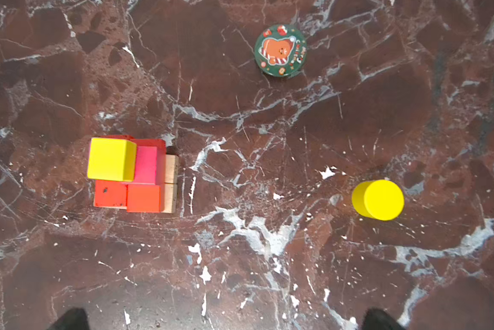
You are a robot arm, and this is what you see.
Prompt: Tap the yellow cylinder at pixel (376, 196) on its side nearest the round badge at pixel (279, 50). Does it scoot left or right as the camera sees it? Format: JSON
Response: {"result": "right"}

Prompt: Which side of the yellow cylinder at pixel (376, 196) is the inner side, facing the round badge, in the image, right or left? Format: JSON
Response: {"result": "left"}

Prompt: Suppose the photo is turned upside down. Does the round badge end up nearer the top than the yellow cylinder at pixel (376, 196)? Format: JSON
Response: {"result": "no"}

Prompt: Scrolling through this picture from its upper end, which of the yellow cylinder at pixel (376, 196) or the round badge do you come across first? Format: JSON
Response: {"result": "the round badge"}

